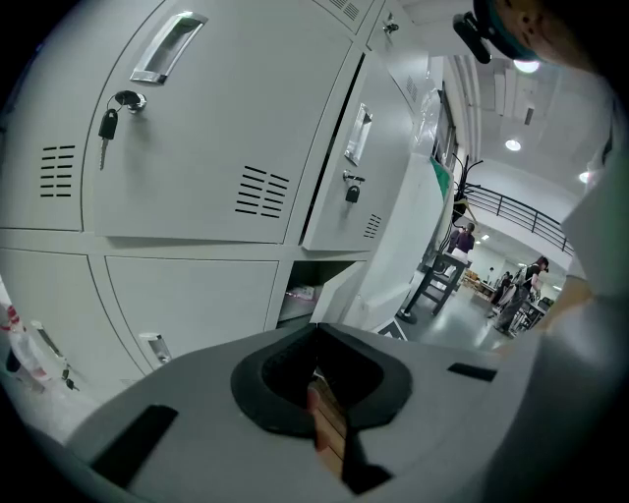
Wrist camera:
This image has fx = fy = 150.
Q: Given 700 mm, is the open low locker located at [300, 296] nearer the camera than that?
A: Yes
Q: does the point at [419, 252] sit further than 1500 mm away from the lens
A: No
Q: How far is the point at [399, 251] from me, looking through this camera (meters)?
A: Approx. 0.460 m
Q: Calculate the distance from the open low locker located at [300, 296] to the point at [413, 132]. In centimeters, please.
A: Approx. 65.0 cm
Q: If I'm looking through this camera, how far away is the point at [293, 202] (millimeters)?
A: Approx. 224 mm
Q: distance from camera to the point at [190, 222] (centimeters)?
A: Approx. 14.3 cm
